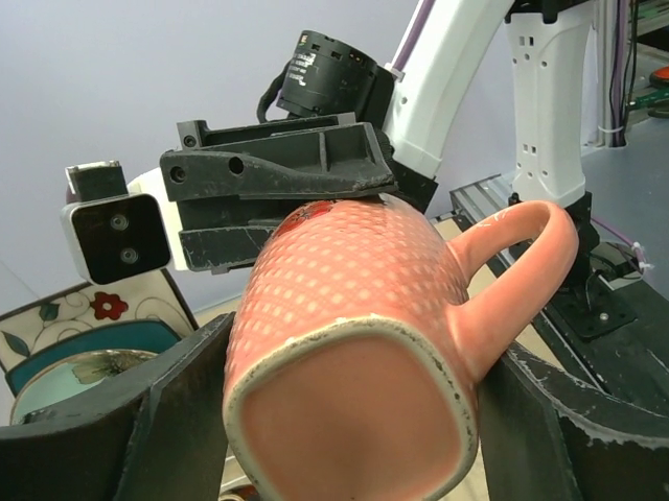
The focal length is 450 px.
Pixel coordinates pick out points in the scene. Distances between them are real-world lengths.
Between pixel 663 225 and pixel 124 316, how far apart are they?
0.702 meters

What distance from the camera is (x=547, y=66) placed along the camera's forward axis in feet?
1.265

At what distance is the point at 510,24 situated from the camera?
39.4 cm

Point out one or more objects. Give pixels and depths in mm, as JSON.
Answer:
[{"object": "mug", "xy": [350, 346], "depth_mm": 92}]

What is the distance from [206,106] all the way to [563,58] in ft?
1.606

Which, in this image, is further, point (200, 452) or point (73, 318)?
point (73, 318)

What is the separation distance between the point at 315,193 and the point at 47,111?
64.3 centimetres

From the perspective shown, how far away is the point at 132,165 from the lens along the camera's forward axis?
27.95 inches

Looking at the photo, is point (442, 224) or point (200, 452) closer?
point (200, 452)

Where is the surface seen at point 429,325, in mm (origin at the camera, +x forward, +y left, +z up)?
(95, -20, -16)

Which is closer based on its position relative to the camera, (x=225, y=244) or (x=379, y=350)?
(x=379, y=350)

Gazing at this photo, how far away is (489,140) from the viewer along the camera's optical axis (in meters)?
0.765

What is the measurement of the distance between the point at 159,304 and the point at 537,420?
20.05 inches

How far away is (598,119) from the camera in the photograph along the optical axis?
2.425ft

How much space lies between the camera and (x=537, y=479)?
8.1cm

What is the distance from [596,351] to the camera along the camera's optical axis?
0.474m

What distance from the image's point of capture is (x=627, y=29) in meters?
0.645

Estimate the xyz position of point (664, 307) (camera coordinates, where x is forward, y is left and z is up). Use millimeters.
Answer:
(481, -381, -66)
